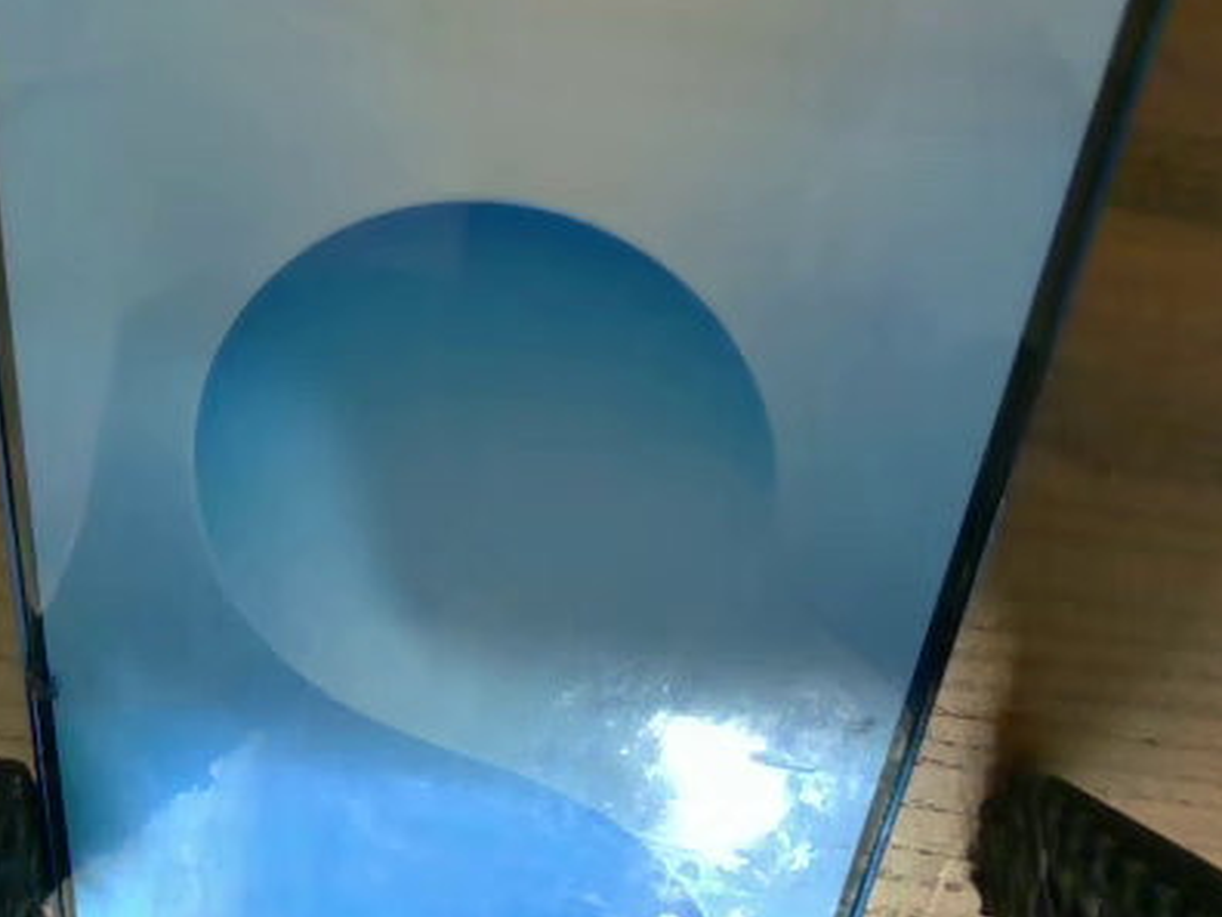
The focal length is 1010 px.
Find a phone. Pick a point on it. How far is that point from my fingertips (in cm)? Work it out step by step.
Where the fingertips would meet: pixel (515, 823), depth: about 9.5 cm
Phone: pixel (535, 223), depth: about 7.2 cm
Forward = object depth - fingertip depth = 7.2 - 9.5 = -2.3 cm
Right of the fingertips: about 0.2 cm
Down from the fingertips: about -5.1 cm
Total distance = sqrt(forward^2 + right^2 + down^2) = sqrt((-2.3)^2 + 0.2^2 + (-5.1)^2) = 5.6 cm
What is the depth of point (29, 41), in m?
0.070
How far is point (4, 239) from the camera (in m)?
0.076
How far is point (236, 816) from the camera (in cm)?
9.4
